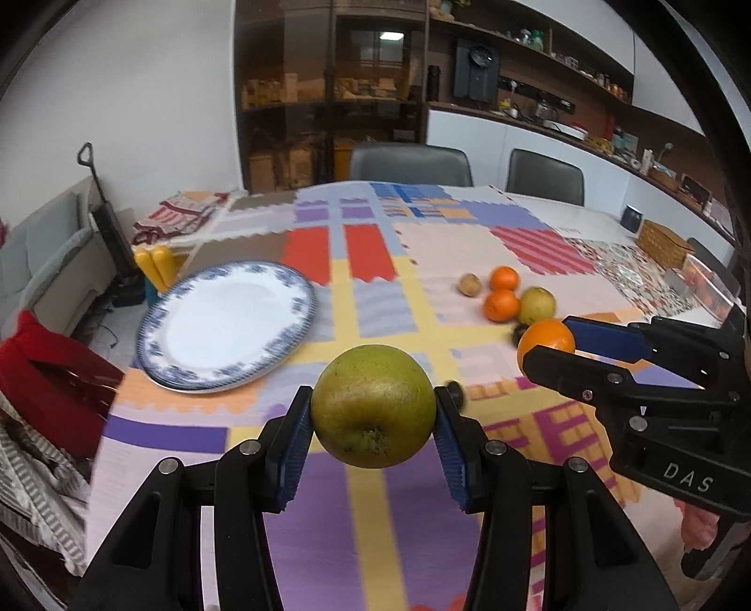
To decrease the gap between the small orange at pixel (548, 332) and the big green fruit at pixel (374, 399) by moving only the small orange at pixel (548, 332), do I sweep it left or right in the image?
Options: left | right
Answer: left
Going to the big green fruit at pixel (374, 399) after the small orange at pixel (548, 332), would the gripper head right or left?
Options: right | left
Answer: left
